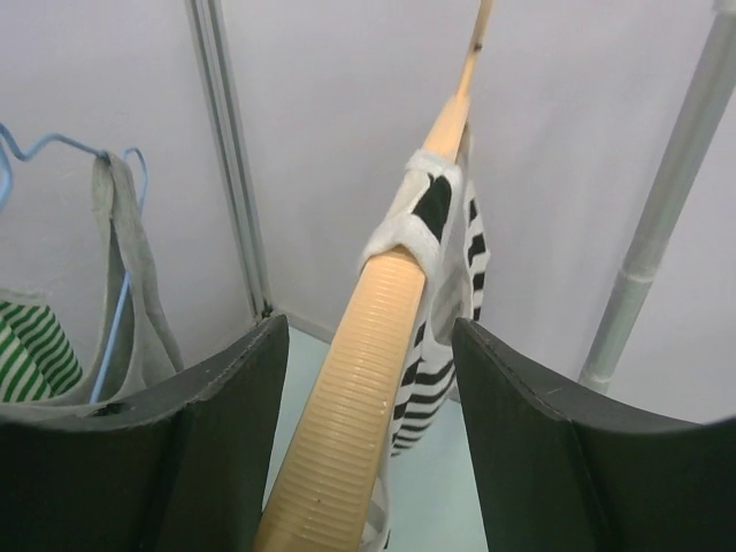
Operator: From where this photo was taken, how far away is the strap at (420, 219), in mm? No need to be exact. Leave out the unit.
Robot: 166
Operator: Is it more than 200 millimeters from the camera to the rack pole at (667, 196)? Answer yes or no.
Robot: yes
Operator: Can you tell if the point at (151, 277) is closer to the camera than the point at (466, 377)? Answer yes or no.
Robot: no
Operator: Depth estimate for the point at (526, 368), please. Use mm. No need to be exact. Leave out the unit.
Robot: 98
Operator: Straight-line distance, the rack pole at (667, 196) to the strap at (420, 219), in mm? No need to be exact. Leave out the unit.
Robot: 189
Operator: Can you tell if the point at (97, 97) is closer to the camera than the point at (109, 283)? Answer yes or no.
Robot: no
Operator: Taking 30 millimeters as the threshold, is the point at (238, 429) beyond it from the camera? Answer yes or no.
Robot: yes
